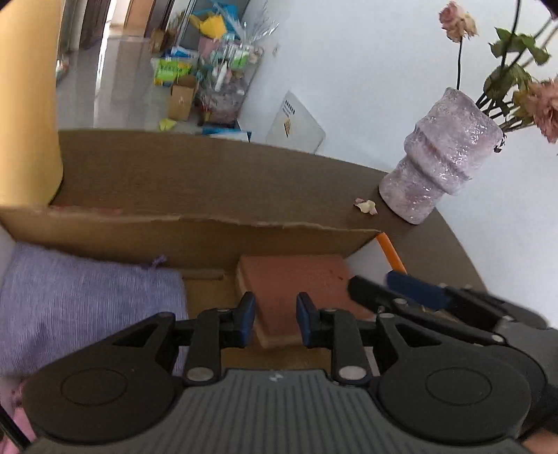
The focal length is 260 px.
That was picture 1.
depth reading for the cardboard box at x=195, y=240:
6.9 inches
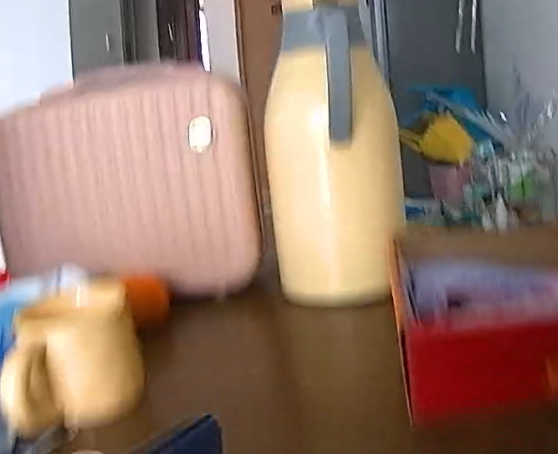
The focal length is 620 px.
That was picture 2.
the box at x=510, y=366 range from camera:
13.9 inches
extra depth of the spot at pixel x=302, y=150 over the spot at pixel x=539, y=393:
9.5 inches
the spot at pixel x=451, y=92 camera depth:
108.1 inches
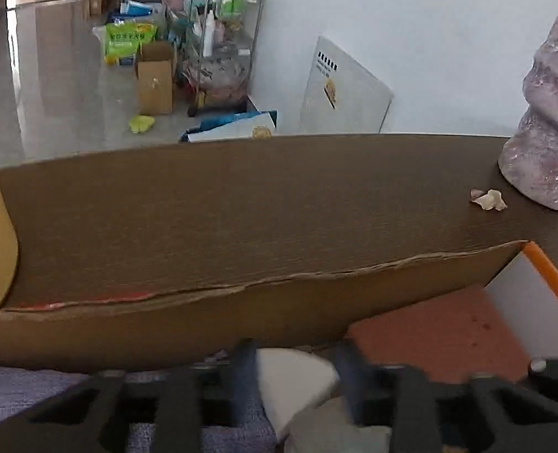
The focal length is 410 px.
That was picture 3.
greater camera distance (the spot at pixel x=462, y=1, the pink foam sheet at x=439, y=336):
the spot at pixel x=462, y=1
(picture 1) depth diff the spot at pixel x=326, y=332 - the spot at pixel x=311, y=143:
-36.7 inches
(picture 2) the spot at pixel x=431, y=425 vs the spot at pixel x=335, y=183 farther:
the spot at pixel x=335, y=183
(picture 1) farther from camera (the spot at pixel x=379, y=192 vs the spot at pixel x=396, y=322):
the spot at pixel x=379, y=192
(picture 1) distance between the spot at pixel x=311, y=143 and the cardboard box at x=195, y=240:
37.4 inches
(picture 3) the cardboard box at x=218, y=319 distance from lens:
6.8 inches
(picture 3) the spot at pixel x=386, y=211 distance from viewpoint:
13.1 inches
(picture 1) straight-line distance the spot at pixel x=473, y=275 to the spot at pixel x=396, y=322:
20.7 inches
